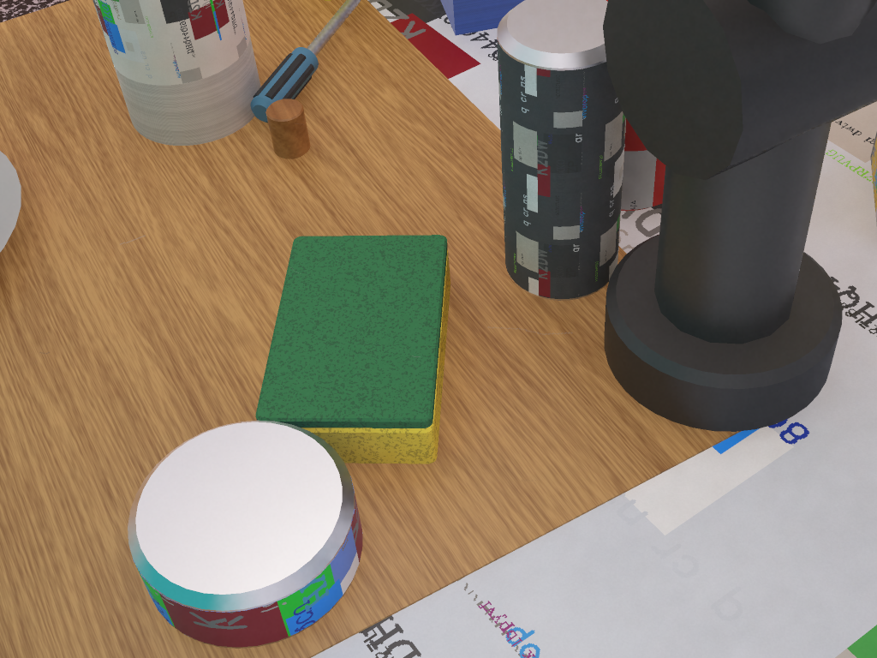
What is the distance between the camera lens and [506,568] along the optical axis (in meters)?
0.448

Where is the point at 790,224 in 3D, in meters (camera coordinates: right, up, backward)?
(0.129, 0.038, -0.429)

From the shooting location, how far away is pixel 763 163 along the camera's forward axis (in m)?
0.404

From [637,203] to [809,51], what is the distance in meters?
0.211

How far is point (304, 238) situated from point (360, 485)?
126 millimetres

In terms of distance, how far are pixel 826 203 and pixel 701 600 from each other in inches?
9.35

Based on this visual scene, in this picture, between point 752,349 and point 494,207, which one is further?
point 494,207

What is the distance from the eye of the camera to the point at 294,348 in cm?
49.2

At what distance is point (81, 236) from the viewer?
0.598 metres

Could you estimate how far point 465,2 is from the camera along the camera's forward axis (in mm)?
689

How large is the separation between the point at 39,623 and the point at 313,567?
115mm

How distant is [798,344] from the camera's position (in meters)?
0.468

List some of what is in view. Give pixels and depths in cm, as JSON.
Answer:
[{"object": "sponge", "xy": [362, 345], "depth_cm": 49.0}, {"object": "screwdriver", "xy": [297, 67], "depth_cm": 66.1}]

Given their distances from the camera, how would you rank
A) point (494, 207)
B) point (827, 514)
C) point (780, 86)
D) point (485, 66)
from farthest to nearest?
point (485, 66)
point (494, 207)
point (827, 514)
point (780, 86)

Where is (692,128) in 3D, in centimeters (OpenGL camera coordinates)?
(8.4, 6.7, -38.8)

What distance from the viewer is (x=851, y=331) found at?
519 mm

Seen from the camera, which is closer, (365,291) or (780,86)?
(780,86)

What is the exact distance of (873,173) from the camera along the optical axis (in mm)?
586
